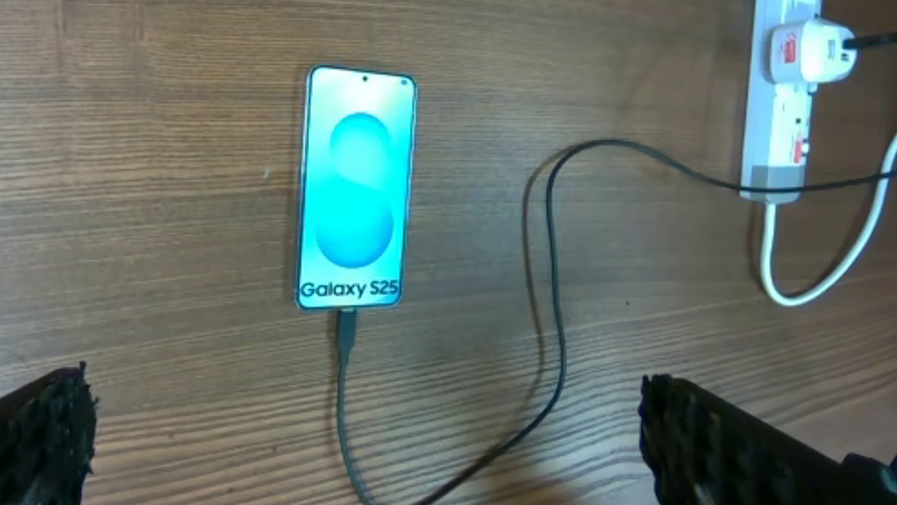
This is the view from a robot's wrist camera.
length estimate for the phone near (360, 102) (cm):
14
the phone near (360, 102) distance from viewpoint (cm):
35
